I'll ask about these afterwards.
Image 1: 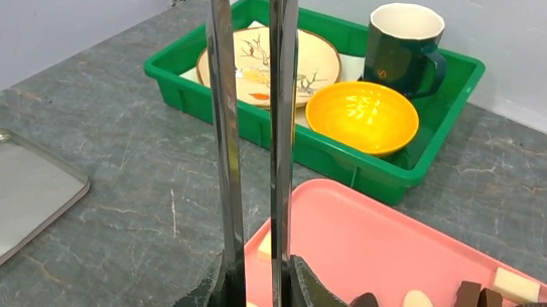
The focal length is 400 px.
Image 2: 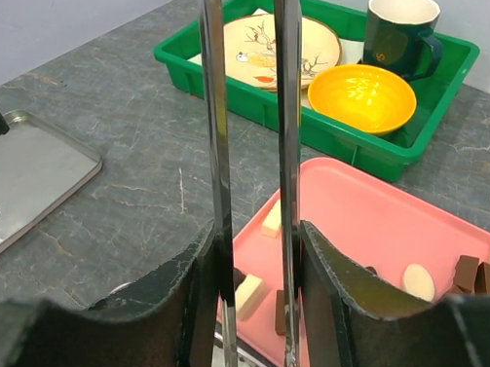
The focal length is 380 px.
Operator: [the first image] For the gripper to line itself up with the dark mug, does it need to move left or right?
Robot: Right
